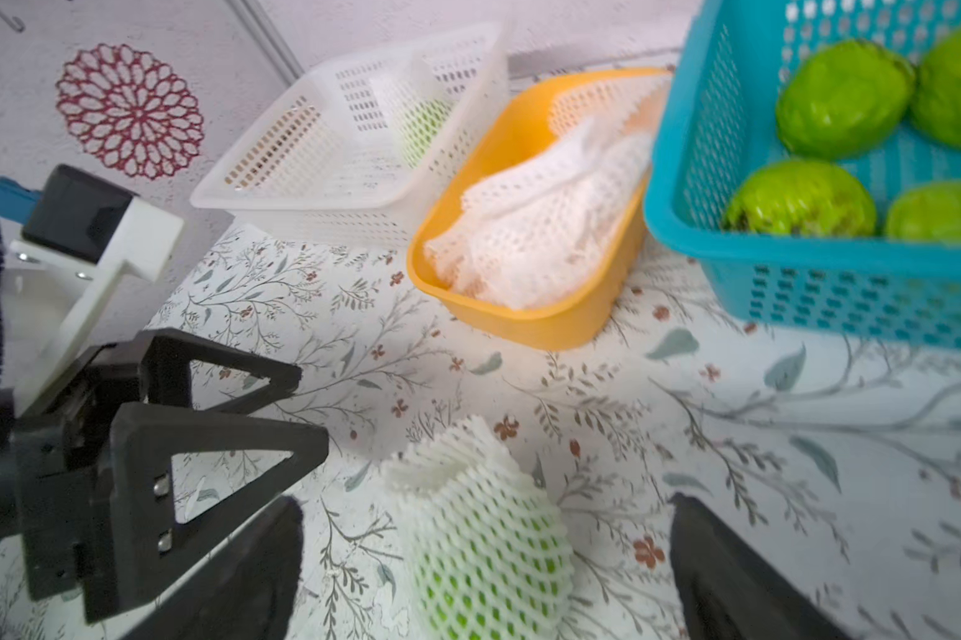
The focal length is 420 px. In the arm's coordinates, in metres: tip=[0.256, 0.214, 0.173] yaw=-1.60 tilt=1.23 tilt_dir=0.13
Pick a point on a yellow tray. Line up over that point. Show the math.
Yellow tray: pixel (560, 326)
Where the gripper would land: (625, 615)
Error right in the image ≈ -0.003 m
Error up in the image ≈ 0.134 m
Image right, in the arm's axes = (cos(yaw), sin(yaw)) = (cos(-1.60), sin(-1.60)) = (-0.029, -1.000)
Image up, in the arm's axes = (-sin(yaw), cos(yaw)) = (1.000, -0.029)
Move = error right × image right + error up × image up = -0.003 × (-0.029, -1.000) + 0.134 × (1.000, -0.029) = (0.134, -0.001) m
Target = tip + move = (0.256, 0.214) + (0.134, -0.001) = (0.390, 0.213) m
Distance to move = √(0.134² + (-0.001)²) = 0.134 m
Lined up before moving (within 0.02 m)? 0.134 ≥ 0.02, so no
